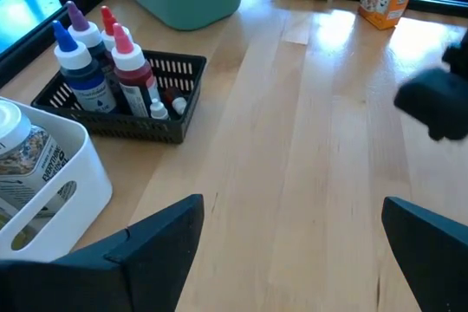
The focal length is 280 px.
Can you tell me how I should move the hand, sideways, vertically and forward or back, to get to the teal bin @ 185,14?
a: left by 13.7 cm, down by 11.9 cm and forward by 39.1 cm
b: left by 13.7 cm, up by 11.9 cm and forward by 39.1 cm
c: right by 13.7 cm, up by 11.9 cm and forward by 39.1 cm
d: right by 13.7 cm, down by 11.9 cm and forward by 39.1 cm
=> b
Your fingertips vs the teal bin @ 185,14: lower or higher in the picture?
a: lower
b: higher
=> a
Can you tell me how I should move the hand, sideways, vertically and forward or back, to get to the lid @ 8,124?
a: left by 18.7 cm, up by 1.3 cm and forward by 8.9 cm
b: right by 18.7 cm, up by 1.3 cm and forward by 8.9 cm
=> a
